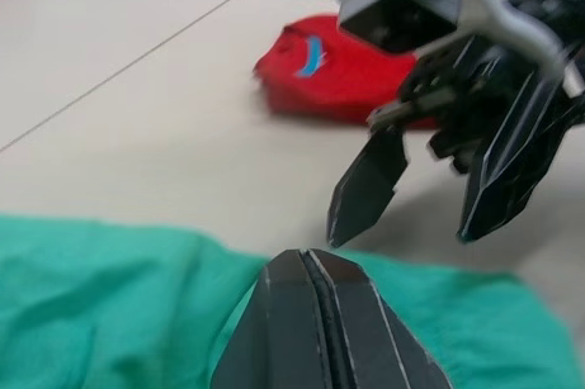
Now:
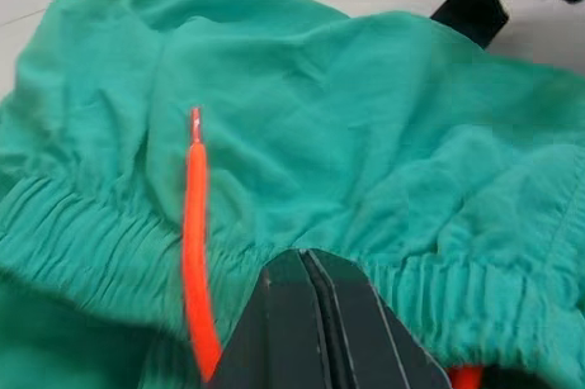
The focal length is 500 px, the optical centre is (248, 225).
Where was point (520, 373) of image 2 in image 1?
out of view
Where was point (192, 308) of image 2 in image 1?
out of view
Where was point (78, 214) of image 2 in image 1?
out of view
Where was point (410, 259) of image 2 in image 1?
out of view
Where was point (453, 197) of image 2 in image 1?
out of view
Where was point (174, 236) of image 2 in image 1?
out of view
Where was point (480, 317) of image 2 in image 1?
out of view
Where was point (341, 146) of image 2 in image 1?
out of view
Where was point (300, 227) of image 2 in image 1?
out of view
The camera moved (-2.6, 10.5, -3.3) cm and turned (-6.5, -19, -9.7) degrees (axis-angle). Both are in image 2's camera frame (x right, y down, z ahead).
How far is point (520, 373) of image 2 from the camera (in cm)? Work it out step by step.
Match in image 1: out of view, so can't triangulate
Estimated depth ≈ 8.8 cm
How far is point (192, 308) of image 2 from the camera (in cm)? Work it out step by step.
Match in image 1: out of view, so can't triangulate
Estimated depth ≈ 8.9 cm
